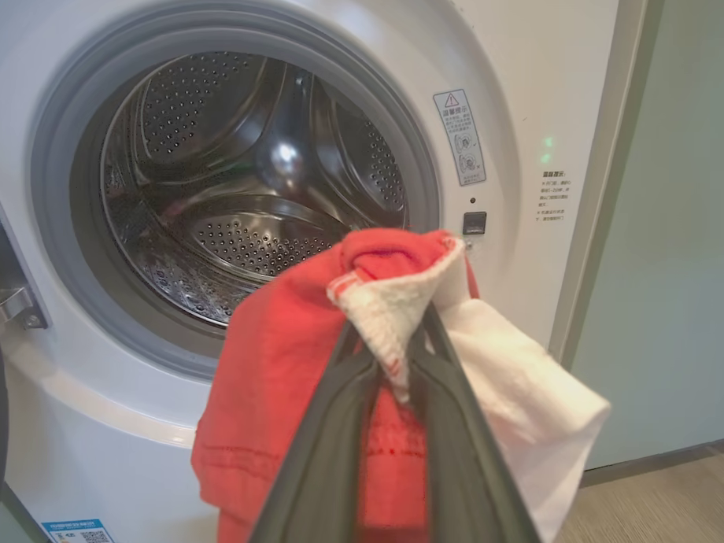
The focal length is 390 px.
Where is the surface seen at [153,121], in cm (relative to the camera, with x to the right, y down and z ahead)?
(-29.7, -21.5, 57.6)

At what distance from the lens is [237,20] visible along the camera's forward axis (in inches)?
10.63

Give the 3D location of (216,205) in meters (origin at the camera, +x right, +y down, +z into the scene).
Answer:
(-0.238, -0.110, 0.663)

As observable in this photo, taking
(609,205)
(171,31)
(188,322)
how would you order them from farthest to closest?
(188,322) → (609,205) → (171,31)

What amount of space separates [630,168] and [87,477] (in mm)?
647

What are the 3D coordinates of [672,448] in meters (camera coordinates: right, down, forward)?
(0.495, 0.287, 0.567)

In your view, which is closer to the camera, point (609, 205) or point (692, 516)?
point (609, 205)

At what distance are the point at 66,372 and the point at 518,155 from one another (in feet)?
1.527

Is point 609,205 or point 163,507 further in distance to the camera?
point 163,507

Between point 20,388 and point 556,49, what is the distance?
55.6 centimetres

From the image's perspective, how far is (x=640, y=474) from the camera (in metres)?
0.631

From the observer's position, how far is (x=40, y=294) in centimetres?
35.8

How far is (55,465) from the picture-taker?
44.0 cm

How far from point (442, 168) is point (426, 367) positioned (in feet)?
0.923

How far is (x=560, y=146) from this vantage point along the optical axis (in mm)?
311

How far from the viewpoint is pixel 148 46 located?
10.77 inches

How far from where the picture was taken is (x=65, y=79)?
0.280 m

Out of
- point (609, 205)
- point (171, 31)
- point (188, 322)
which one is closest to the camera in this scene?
point (171, 31)

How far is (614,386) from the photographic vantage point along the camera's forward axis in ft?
1.552

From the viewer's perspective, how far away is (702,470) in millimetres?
621

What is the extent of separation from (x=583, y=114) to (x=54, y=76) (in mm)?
397

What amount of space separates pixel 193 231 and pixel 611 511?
2.657ft
